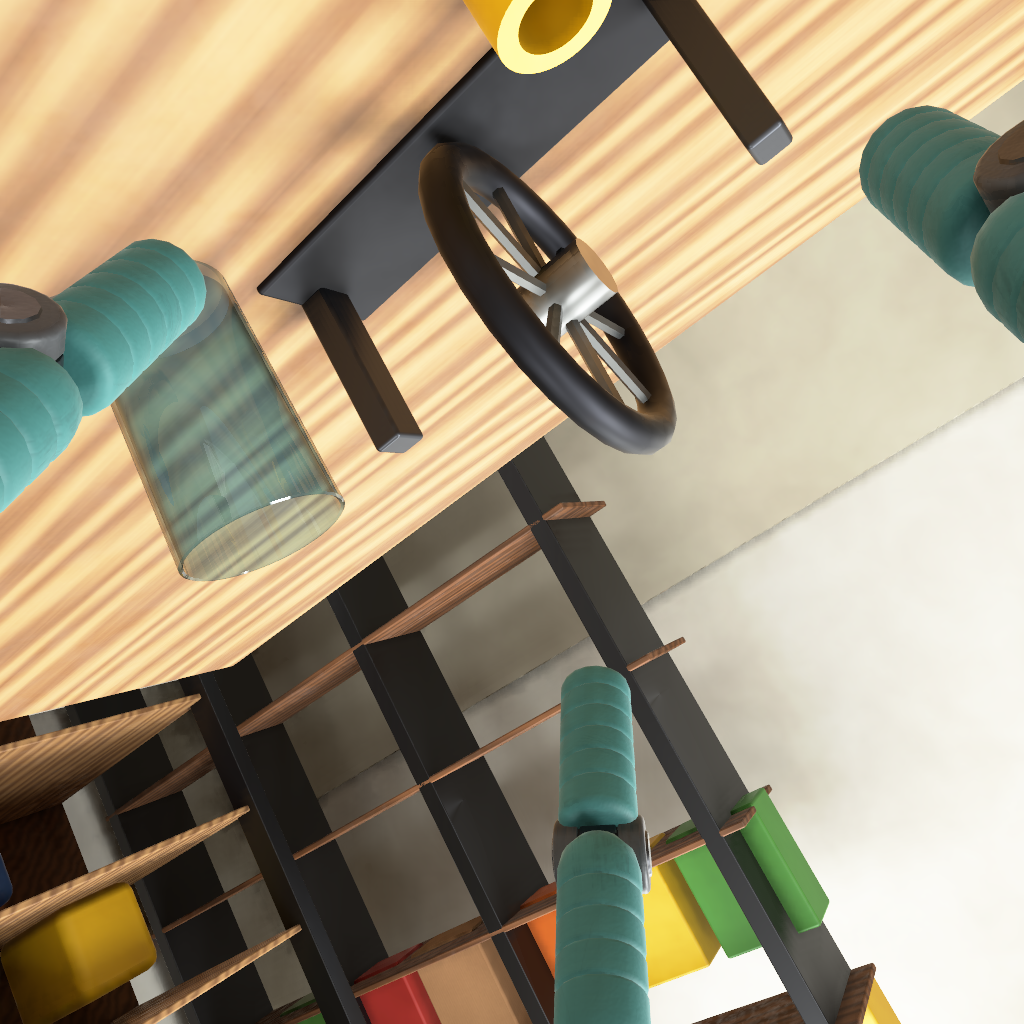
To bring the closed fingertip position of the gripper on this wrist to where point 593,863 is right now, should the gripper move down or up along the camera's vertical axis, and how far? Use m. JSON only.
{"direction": "down", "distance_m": 0.082}

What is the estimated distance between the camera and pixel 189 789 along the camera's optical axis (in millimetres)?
4115

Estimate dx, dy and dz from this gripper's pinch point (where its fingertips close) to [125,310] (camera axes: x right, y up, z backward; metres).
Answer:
(-0.064, 0.011, 0.035)

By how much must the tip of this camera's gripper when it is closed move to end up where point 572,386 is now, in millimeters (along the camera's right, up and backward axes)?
(21, 39, -238)

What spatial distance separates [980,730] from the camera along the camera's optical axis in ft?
9.019

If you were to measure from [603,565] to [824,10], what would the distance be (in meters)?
2.262

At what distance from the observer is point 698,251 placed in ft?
2.616

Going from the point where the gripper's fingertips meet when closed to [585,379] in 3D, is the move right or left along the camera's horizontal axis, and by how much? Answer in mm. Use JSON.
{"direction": "right", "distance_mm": 27}

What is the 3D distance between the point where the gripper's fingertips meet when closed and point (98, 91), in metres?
0.298

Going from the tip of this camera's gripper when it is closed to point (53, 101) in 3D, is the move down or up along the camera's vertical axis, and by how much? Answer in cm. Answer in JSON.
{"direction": "up", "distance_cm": 14.4}

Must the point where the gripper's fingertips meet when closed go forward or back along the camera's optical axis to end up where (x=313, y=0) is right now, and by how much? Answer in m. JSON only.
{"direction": "forward", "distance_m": 0.202}

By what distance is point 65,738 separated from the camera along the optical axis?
2539mm

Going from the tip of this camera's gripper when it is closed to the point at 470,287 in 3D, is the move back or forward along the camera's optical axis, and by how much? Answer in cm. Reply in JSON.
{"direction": "forward", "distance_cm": 22.9}

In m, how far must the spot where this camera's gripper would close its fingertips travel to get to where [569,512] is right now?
2.523

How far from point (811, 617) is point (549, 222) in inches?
105.84

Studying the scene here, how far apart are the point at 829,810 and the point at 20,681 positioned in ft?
8.907

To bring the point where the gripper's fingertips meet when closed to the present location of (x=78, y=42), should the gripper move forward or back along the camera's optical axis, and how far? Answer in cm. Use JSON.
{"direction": "forward", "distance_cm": 16.8}

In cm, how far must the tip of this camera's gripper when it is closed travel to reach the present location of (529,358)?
23.7

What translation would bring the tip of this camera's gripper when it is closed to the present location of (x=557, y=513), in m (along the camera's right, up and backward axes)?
(0.128, -0.023, -2.446)

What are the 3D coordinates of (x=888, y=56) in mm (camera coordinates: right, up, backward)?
(277, 335, -650)
